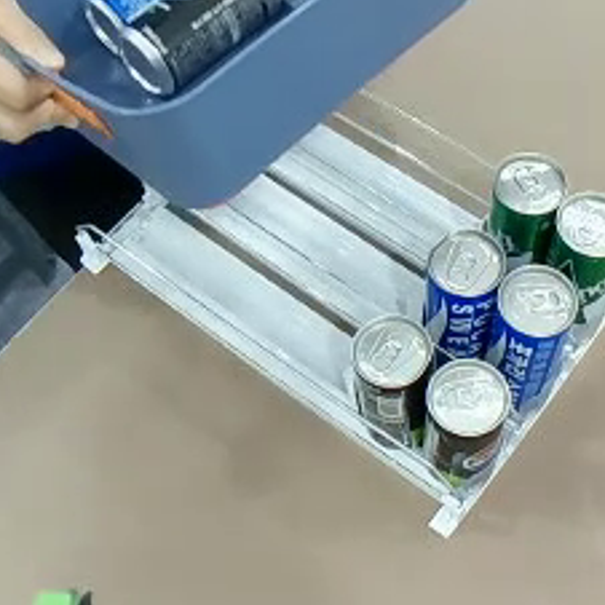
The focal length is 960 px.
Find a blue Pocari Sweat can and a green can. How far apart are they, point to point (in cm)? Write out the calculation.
Blue Pocari Sweat can: pixel (464, 274), depth ≈ 61.5 cm
Green can: pixel (528, 194), depth ≈ 64.2 cm
Offset in the image plane ≈ 7.3 cm
Depth offset = 64.2 − 61.5 = 2.7 cm
Straight-line distance = √(offset in the image plane² + depth offset²) = √(7.3² + 2.7²) = 7.8 cm
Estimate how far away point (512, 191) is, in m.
0.642
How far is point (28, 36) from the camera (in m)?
0.526
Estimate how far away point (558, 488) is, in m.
0.689
